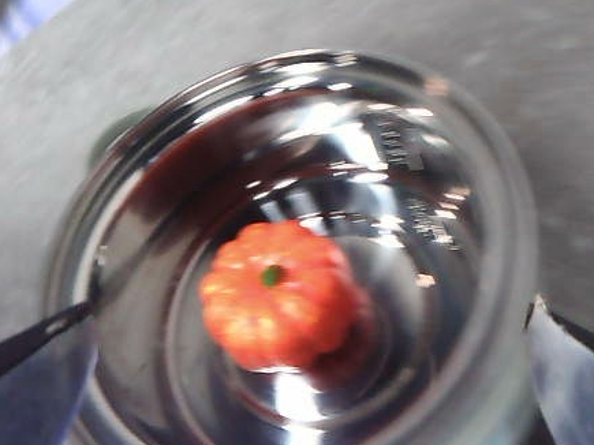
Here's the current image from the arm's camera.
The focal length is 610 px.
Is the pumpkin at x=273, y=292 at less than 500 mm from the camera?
Yes
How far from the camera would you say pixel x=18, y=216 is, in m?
About 0.557 m
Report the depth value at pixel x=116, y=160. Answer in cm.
About 34.6 cm
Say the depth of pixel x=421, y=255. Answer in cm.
About 37.3 cm
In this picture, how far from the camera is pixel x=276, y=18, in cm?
About 58.0 cm
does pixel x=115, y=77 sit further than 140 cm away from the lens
No
